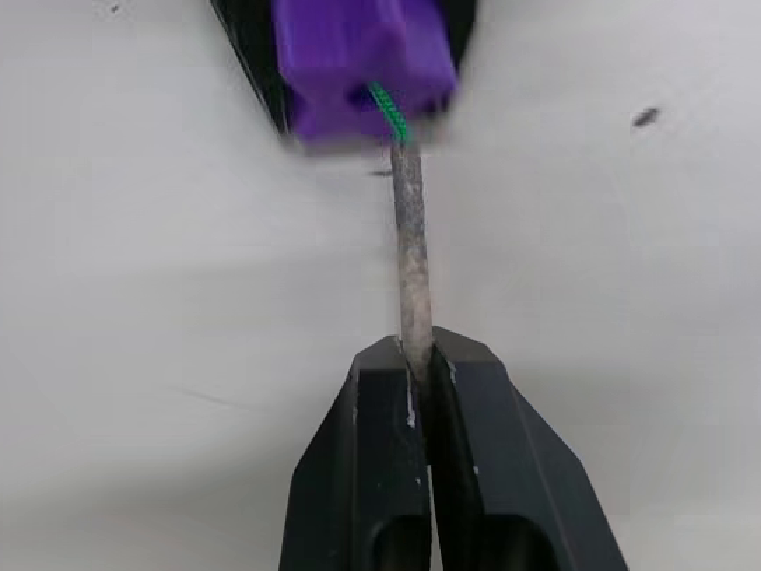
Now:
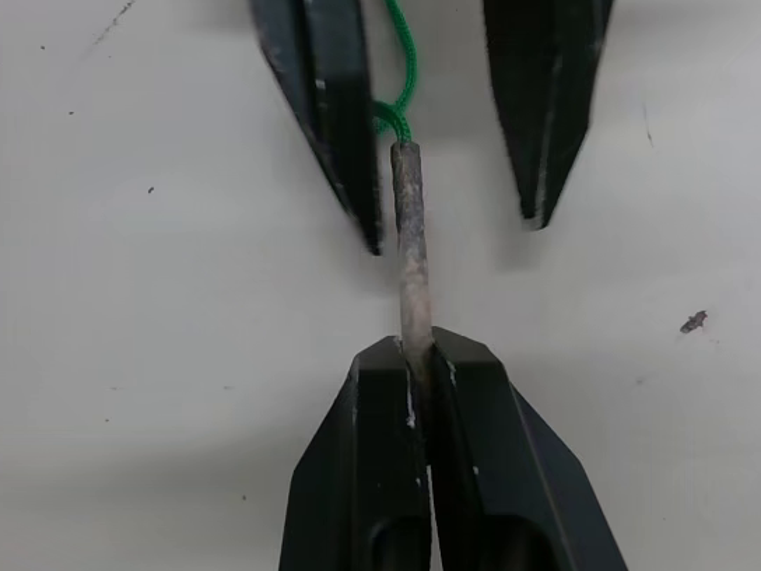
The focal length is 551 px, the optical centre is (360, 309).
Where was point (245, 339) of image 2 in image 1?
[213, 167]
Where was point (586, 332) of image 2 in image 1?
[542, 154]
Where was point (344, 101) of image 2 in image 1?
moved
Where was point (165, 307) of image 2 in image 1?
[135, 141]
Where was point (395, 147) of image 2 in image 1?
on the gripper
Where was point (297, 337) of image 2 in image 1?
[264, 164]
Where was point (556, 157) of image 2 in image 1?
moved
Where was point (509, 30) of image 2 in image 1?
out of view
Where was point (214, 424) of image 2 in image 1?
[185, 243]
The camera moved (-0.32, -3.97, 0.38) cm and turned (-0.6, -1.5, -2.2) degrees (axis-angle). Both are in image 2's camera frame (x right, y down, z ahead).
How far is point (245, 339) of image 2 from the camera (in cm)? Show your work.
In image 1: (213, 167)
Lens distortion: small
Without the rotation = (213, 167) rotated by (0.6, 1.5, 2.2) degrees = (234, 157)
Shift in y = 157 − 339 = -182 px
Pixels from centre = 157 − 309 = -152 px
Depth = (focal length × move down − pixels from centre × move ahead) / shift = (551 × (-3.97) − (-152) × 0.38) / (-182) = (-2187.47 − (-57.76)) / (-182) = -2129.71 / (-182) = 11.7 cm
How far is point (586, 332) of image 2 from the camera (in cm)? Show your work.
In image 1: (542, 154)
Lens distortion: small
Without the rotation = (542, 154) rotated by (0.6, 1.5, 2.2) degrees = (565, 154)
Shift in y = 154 − 332 = -178 px
Pixels from centre = 154 − 309 = -155 px
Depth = (focal length × move down − pixels from centre × move ahead) / shift = (551 × (-3.97) − (-155) × 0.38) / (-178) = (-2187.47 − (-58.9)) / (-178) = -2128.57 / (-178) = 12.0 cm
